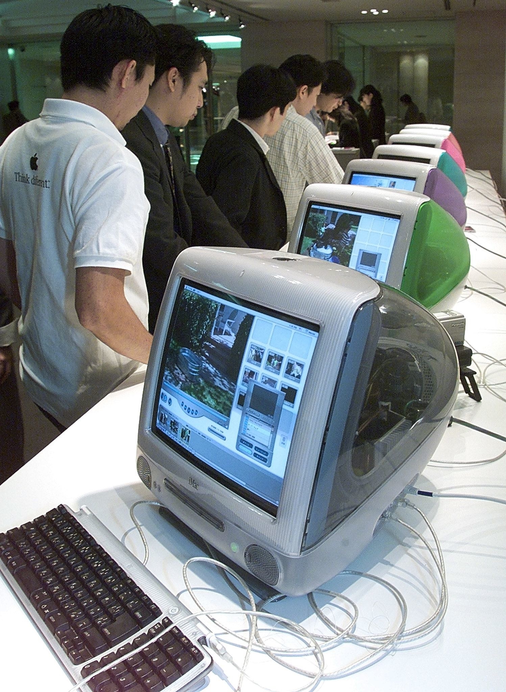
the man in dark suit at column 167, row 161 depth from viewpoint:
2.35 m
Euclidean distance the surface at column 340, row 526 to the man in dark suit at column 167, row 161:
1.34 m
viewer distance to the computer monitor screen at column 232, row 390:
1.23 m
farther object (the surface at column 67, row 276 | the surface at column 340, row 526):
the surface at column 67, row 276
